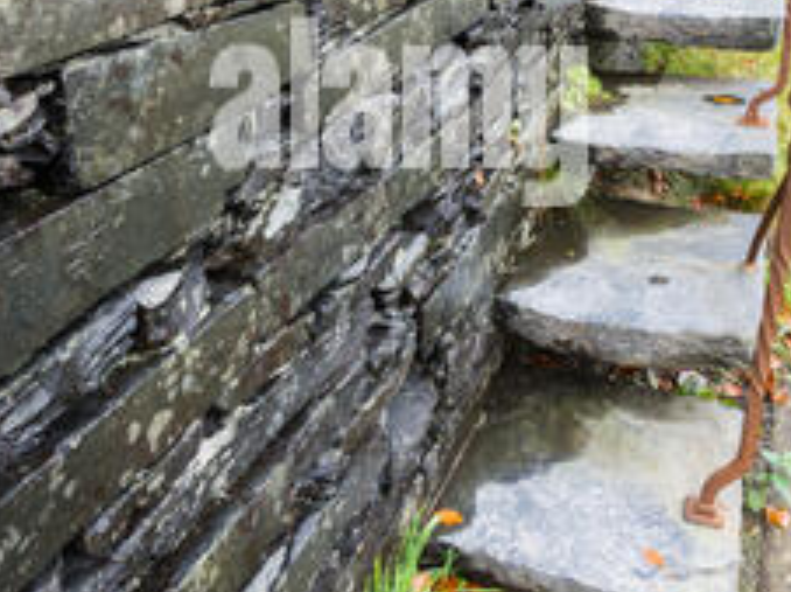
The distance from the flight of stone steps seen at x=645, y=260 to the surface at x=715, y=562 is 74 centimetres.
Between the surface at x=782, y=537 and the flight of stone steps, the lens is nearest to the surface at x=782, y=537.
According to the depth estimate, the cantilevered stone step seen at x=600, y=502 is 215 centimetres from the camera.
